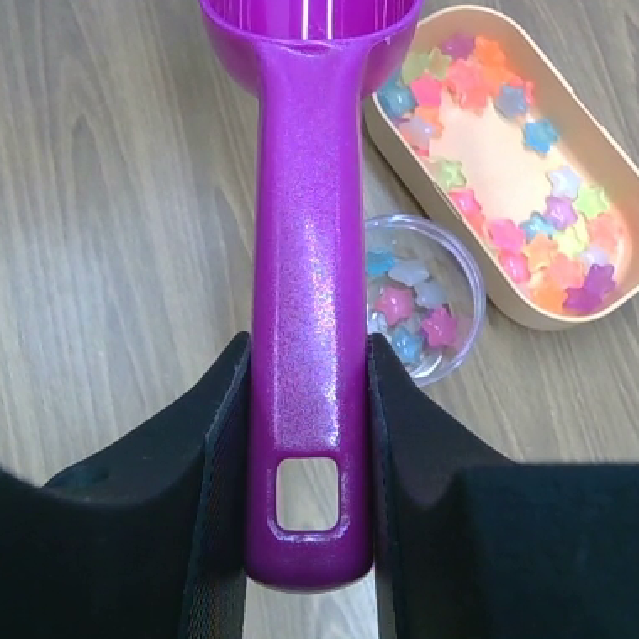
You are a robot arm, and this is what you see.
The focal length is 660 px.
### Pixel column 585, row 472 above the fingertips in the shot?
no

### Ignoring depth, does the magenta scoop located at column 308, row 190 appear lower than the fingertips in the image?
no

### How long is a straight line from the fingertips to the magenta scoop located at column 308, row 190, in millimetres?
about 36 mm

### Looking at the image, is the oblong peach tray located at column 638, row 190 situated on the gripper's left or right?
right

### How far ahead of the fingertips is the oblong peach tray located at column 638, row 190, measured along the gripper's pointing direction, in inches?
about 7.2 in

